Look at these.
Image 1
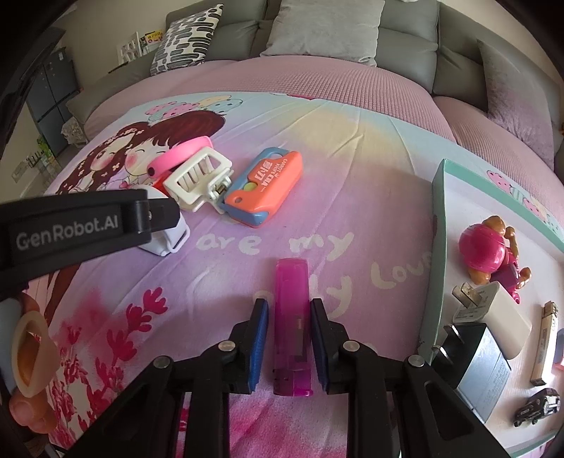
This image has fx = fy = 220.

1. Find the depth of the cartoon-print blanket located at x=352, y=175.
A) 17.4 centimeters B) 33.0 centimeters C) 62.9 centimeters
A) 17.4 centimeters
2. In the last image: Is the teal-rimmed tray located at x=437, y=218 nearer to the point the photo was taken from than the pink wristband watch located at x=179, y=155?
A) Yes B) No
A) Yes
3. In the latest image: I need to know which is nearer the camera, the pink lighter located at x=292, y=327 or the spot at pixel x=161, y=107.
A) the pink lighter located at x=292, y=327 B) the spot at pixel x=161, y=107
A) the pink lighter located at x=292, y=327
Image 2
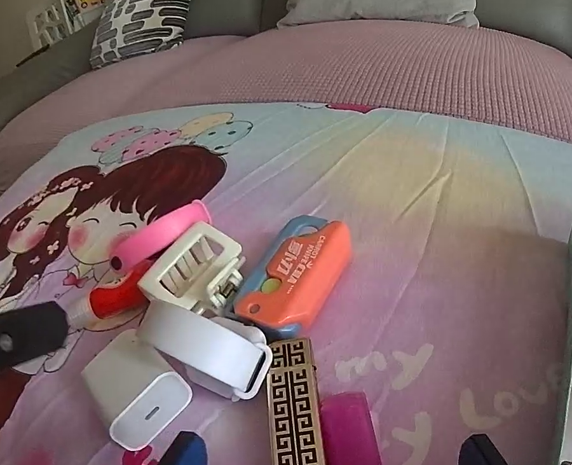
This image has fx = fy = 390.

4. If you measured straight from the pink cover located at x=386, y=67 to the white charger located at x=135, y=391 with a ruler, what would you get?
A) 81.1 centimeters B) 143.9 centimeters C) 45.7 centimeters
C) 45.7 centimeters
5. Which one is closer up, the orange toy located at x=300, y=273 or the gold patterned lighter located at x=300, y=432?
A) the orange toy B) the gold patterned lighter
B) the gold patterned lighter
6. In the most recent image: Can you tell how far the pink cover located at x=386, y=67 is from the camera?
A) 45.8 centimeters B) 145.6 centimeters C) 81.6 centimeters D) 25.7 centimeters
A) 45.8 centimeters
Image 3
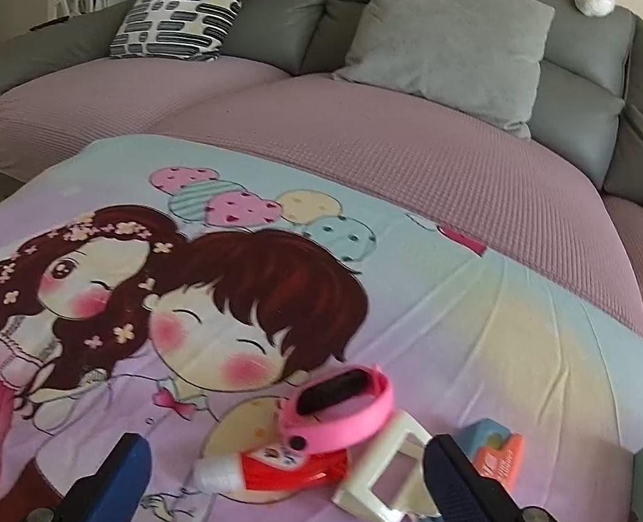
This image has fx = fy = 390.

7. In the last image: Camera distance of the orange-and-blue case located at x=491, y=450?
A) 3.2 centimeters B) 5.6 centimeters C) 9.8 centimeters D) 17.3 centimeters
D) 17.3 centimeters
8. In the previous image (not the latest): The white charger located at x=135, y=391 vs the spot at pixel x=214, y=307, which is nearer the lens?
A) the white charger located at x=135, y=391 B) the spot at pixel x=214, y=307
A) the white charger located at x=135, y=391
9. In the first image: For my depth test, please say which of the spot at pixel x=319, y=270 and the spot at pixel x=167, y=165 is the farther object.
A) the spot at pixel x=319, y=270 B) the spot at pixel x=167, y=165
B) the spot at pixel x=167, y=165
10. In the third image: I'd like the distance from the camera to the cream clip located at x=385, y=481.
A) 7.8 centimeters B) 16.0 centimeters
B) 16.0 centimeters
